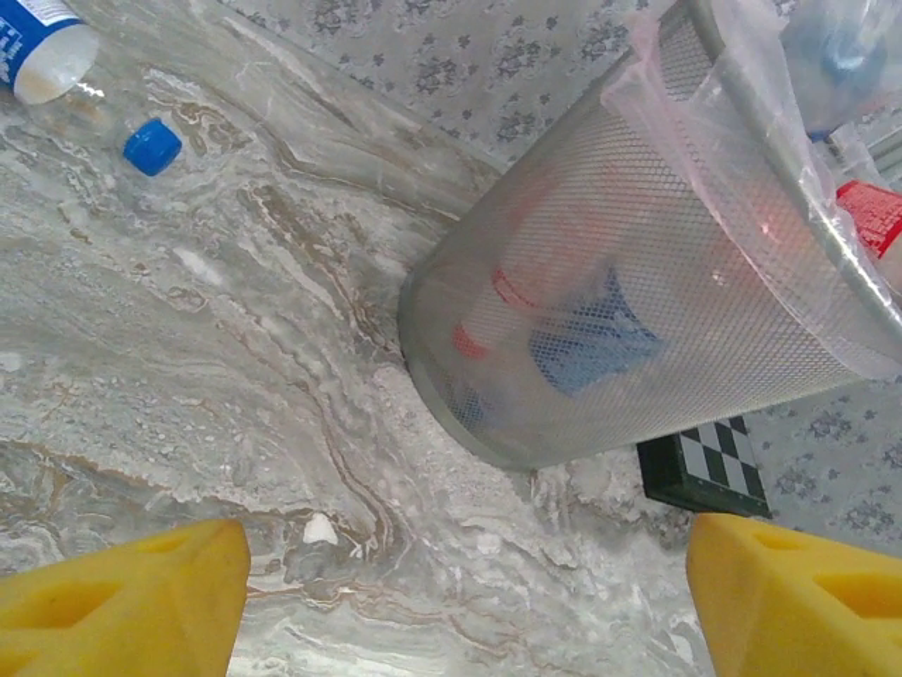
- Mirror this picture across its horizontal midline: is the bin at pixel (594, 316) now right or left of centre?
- right
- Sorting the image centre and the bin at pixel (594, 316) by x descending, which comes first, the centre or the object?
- the object
